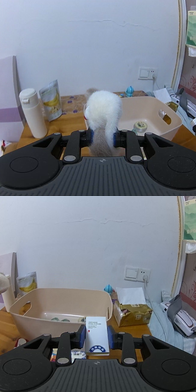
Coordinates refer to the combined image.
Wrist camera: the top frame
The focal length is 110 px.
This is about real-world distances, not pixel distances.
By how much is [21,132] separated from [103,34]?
782 millimetres

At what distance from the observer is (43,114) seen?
0.508 metres

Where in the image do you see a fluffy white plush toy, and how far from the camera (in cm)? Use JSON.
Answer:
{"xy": [103, 108], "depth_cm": 11.5}

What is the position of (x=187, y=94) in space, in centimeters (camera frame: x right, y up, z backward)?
(74.5, 3.0, -71.8)

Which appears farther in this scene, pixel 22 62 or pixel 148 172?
pixel 22 62

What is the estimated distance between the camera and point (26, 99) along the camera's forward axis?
289 millimetres

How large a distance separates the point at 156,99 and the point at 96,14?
0.549m

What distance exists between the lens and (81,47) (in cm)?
58.5

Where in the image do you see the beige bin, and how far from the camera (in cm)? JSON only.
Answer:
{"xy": [149, 108], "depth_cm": 44.8}

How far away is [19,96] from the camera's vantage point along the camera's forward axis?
0.291 metres

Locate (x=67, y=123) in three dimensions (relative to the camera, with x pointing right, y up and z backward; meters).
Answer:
(-0.130, -0.107, -0.461)

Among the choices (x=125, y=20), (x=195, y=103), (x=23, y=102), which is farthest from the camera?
(x=195, y=103)

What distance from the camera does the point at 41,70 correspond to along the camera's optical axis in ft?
1.921

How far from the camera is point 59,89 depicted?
2.181ft

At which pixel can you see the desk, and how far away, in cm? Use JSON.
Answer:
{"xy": [61, 126], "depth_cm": 43.9}

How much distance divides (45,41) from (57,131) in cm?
47.5

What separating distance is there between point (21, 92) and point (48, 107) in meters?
0.163

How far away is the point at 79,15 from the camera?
1.623 ft

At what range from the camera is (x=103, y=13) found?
20.28 inches

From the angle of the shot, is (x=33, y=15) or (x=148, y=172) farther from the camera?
(x=33, y=15)
